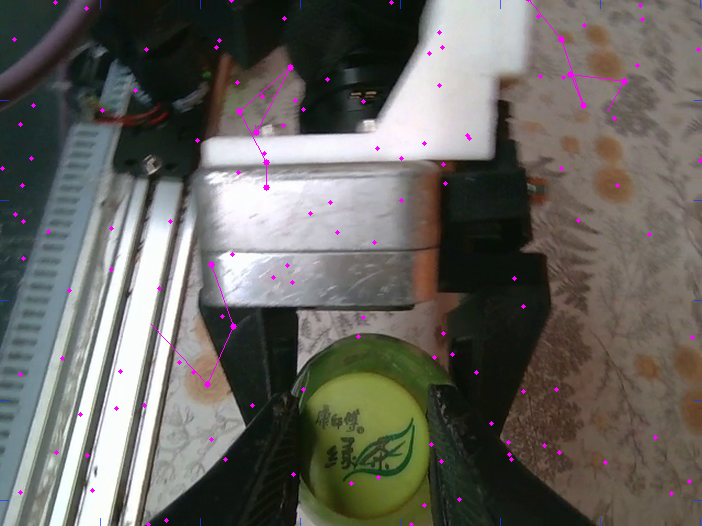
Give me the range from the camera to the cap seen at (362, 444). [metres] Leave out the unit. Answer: 0.088
